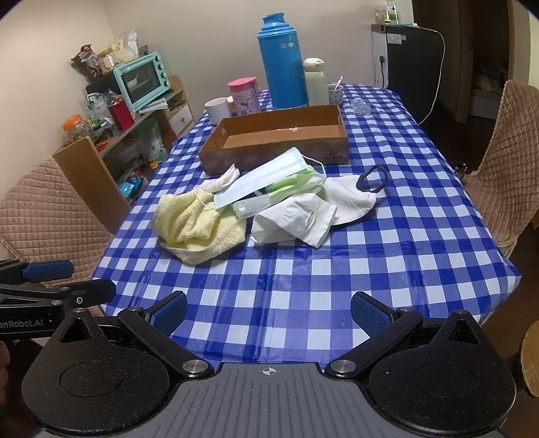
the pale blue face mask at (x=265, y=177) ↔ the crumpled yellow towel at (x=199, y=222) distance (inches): 5.4
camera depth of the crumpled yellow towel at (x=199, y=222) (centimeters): 41.5
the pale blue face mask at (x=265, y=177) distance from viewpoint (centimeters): 42.4
